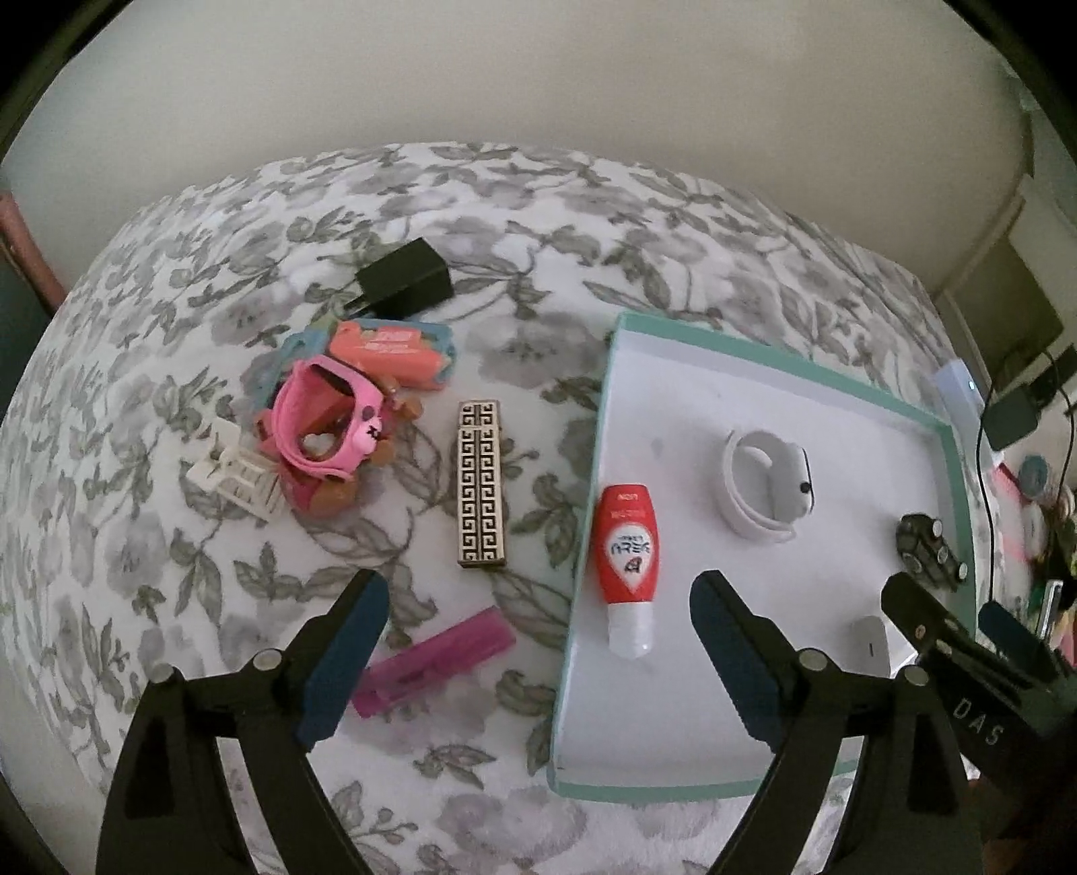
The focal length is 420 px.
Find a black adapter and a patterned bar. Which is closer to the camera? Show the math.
Black adapter: pixel (403, 276), depth ≈ 22.4 cm
Patterned bar: pixel (479, 482), depth ≈ 18.9 cm
Depths: 18.9 < 22.4
Answer: patterned bar
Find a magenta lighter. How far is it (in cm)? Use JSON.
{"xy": [434, 662], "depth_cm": 16.1}
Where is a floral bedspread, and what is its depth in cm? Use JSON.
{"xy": [538, 200], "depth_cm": 30.2}
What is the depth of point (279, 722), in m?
0.051
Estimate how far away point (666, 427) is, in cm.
21.8
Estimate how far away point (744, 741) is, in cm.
15.3
